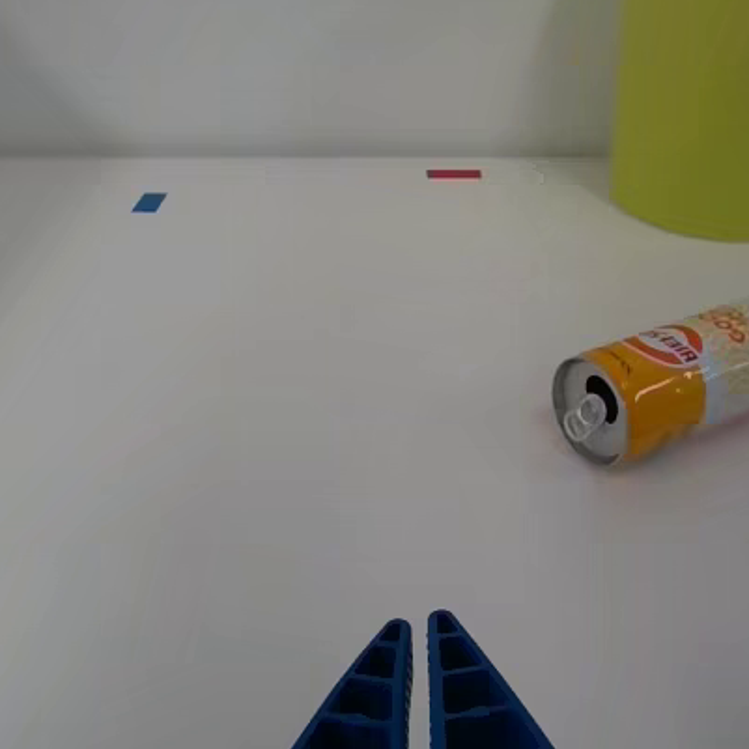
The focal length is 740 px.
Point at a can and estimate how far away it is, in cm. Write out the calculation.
Position in the image: (635, 396)
Endpoints: (674, 323), (710, 429)
Size in the image = sqrt((710 - 674)**2 + (429 - 323)**2) = 112 px
Physical size ~ 5.1 cm
Distance from the camera = focal length * physical size / size in the image = 740 * 5.1 / 112 = 33.7 cm
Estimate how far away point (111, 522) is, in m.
0.31
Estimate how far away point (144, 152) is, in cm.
64.6
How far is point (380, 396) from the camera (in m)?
0.38
